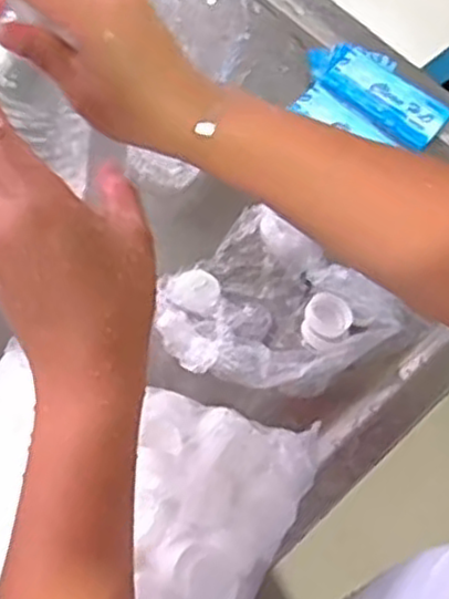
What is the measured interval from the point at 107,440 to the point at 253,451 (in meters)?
0.157

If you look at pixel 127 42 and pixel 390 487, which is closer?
pixel 127 42

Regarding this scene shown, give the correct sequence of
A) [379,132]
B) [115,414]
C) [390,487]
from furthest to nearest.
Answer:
[390,487] → [379,132] → [115,414]

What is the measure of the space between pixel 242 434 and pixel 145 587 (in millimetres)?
103

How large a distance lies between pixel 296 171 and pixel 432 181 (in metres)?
0.068

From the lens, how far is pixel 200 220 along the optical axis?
62.0 centimetres

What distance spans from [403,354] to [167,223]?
0.671 ft

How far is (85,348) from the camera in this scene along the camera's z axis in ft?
1.081

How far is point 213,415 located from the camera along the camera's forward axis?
0.476m

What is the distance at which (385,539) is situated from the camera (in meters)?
1.438

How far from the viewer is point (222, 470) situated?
45.3cm

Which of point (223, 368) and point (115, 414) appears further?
point (223, 368)

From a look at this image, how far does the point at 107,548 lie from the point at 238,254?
316 millimetres

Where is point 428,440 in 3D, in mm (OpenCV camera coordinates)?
(370, 260, 1496)

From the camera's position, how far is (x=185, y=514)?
1.421ft

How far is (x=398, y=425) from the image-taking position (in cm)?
54.9

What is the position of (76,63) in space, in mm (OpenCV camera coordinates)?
(-76, -120, 391)

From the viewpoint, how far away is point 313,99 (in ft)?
2.165

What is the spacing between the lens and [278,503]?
18.01 inches

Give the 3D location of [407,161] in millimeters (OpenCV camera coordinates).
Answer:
(93, -72, 420)

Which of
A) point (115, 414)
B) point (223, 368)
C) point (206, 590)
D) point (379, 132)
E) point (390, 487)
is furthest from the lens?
point (390, 487)

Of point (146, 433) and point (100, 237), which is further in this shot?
point (146, 433)

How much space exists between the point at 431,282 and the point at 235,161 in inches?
4.72
